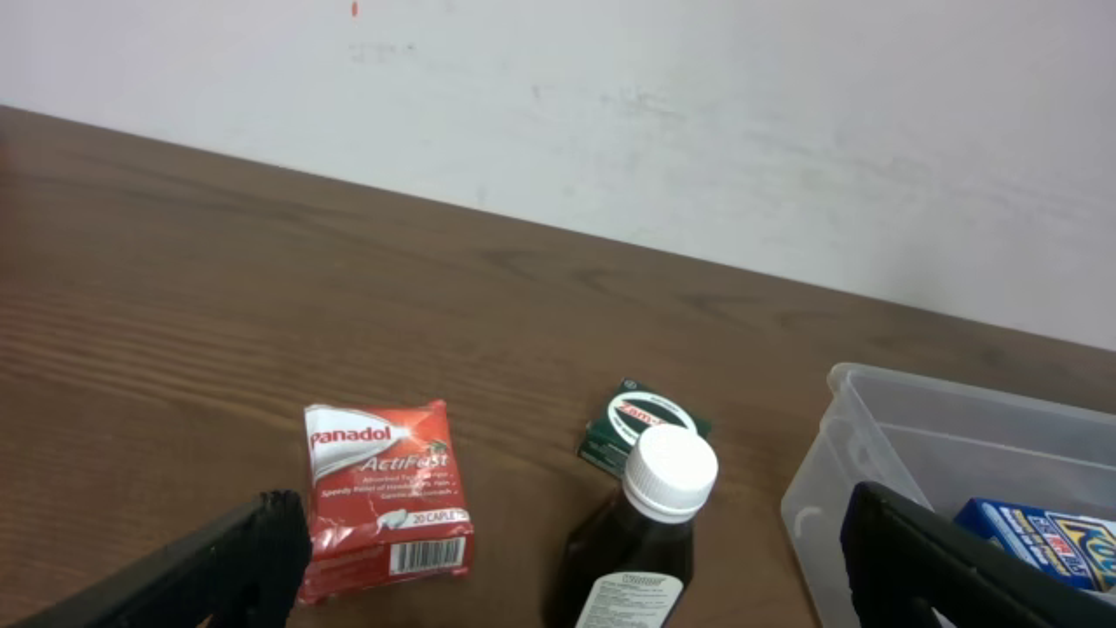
Grasp planning: width of the white cap at (672, 459)? Reply in plain English.
roughly 0.029 meters

nearer the camera? the white cap at (672, 459) or the small green box at (637, 409)
Reply in plain English.
The nearer one is the white cap.

Depth estimate for the container at (951, 442), please. Reply in plain English.
0.313 meters, roughly.

Estimate the true distance between the container at (951, 442) and the small green box at (637, 409). Reply in plain English.
Somewhere around 0.175 meters.

